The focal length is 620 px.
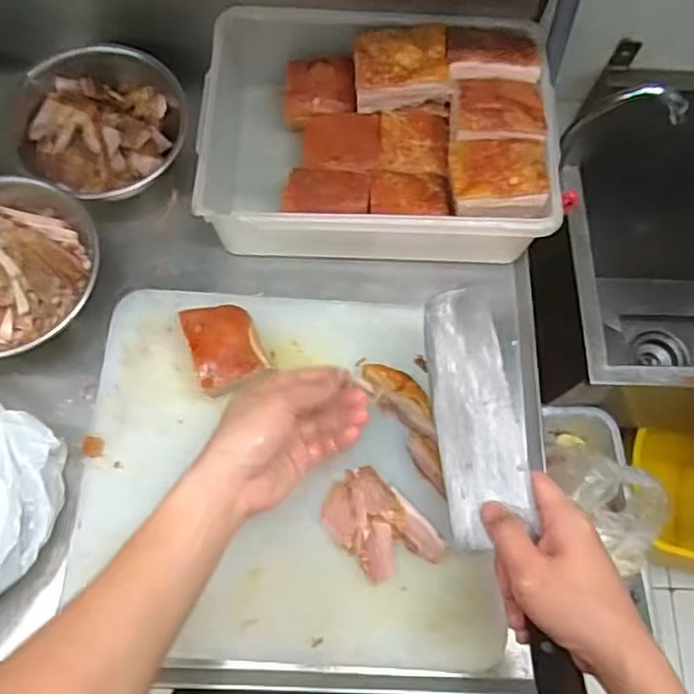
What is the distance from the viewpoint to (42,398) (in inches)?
24.87

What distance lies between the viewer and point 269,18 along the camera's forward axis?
0.694 m

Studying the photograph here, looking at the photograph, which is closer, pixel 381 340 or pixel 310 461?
pixel 310 461

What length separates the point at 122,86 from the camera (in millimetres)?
706

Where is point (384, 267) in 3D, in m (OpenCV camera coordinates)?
(0.043, -0.090, 0.713)

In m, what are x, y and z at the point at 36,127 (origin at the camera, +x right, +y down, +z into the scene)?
(-0.333, -0.234, 0.666)

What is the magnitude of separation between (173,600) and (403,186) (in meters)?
0.463

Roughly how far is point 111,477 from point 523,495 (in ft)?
1.203

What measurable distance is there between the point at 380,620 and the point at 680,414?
1162mm

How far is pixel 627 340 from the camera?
4.087 feet

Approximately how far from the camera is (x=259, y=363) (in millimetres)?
574

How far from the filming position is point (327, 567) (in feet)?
1.806

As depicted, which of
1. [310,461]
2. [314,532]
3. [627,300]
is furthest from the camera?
[627,300]

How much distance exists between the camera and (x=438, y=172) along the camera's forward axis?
2.215 feet

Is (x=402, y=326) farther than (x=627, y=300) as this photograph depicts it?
No

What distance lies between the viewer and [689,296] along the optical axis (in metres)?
1.265

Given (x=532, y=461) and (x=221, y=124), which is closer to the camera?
(x=532, y=461)

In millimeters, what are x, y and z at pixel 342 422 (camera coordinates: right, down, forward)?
(-4, 63, 519)

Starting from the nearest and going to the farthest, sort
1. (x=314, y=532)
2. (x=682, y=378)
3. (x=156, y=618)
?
(x=156, y=618) → (x=314, y=532) → (x=682, y=378)

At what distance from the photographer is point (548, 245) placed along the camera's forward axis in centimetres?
97.4

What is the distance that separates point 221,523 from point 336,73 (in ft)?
1.695

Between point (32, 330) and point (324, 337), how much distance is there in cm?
28.4

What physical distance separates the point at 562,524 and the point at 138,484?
374 millimetres
